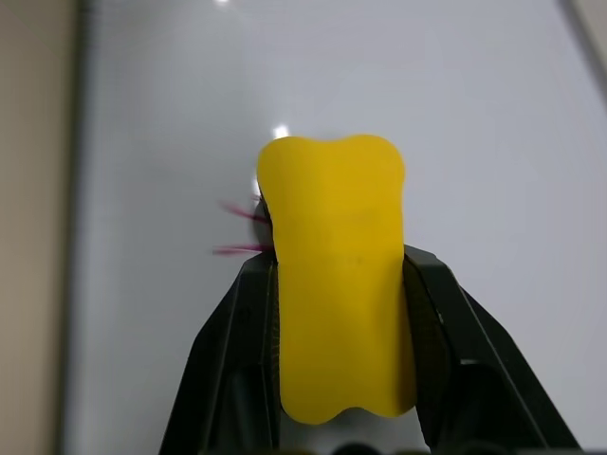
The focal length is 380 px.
### Find the distance between pixel (345, 330) and the camera.
[A] 5.9 inches [B] 3.2 inches [C] 1.7 inches
[B]

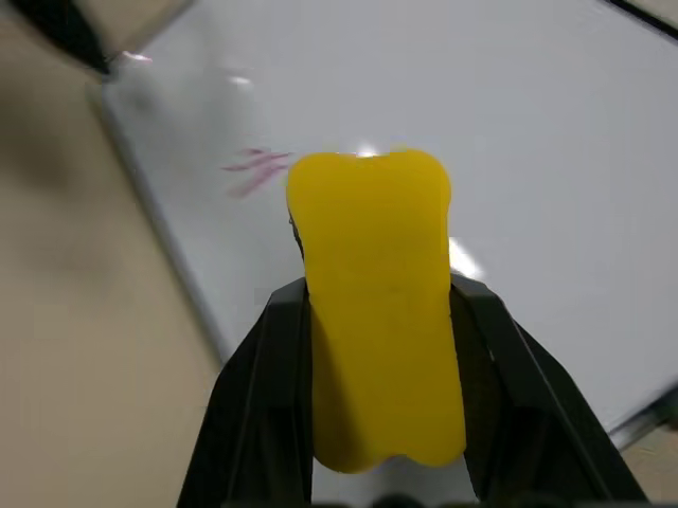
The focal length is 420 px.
### Find the distance between pixel (340, 249) and the camera.
[A] 0.4 inches [B] 0.8 inches [C] 1.7 inches [D] 3.5 inches
[D]

